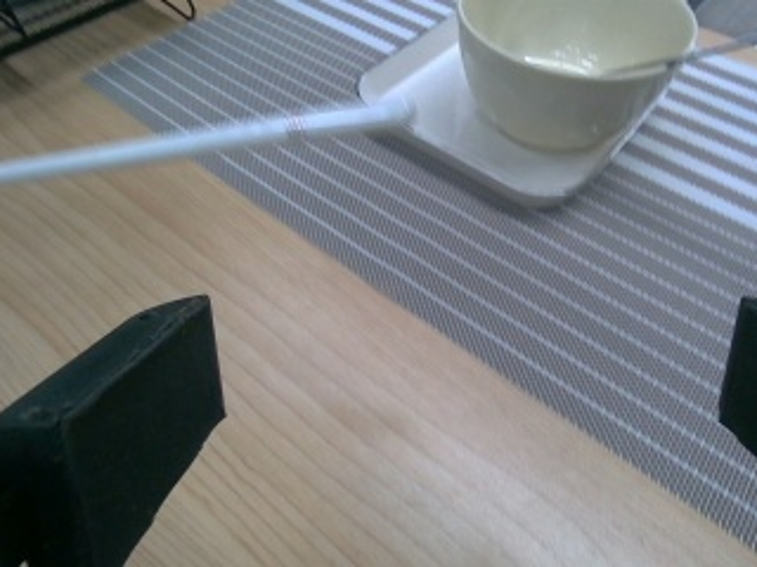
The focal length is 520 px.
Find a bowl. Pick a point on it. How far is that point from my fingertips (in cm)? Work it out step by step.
Where the fingertips would meet: at (463, 312), depth ≈ 11.2 cm
Bowl: at (547, 48), depth ≈ 31.8 cm
Forward = object depth − fingertip depth = 31.8 − 11.2 = 20.6 cm
Right of the fingertips ≈ 6.9 cm
Down from the fingertips ≈ -15.2 cm
Straight-line distance = √(forward² + right² + down²) = √(20.6² + 6.9² + (-15.2)²) = 26.5 cm
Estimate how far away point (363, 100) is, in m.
0.299
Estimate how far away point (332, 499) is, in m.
0.188
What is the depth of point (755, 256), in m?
0.257
